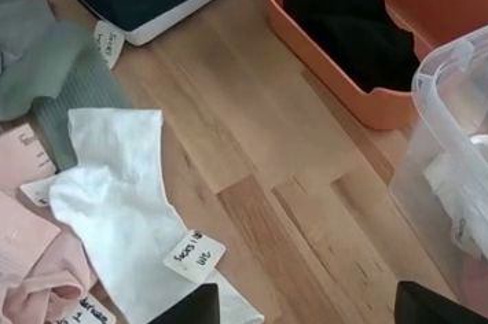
Operator: What advance is still needed to bring the fingertips level with the orange bin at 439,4?
Robot: Around 36.5 centimeters to go.
Operator: how to center the jaws on the small black cloth at 336,8? left or right, up or down, how much
Robot: That's 4.7 centimeters right and 9.8 centimeters up.
Operator: Which direction, left or right, aligns the end effector with the coral pink cloth at 8,265?
Robot: My answer: left.
Operator: What distance is the small black cloth at 336,8 from the camera at?
Robot: It's roughly 40.6 centimeters from the lens.
Operator: How far do I shift left or right to line up with the orange bin?
Robot: 14.5 centimeters right.
